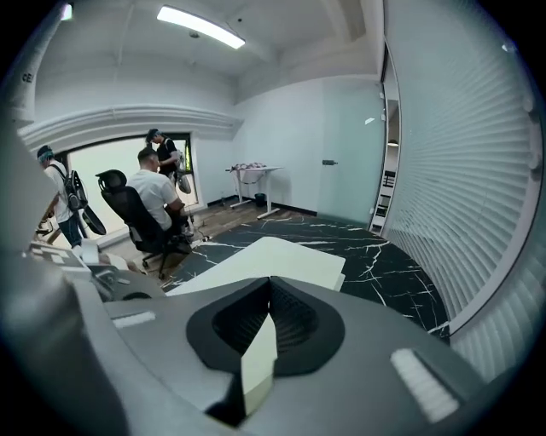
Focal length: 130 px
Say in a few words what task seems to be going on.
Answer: handling flat white sheets
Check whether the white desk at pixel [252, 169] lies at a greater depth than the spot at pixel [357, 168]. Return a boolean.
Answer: True
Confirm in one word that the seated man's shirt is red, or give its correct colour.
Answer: White
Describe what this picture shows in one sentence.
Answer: A fisheye view from a gripper shows a dark, white-veined tabletop with flat white sheets on it, in an office where a man sits in a black chair and two people wearing gear on their backs stand behind him.
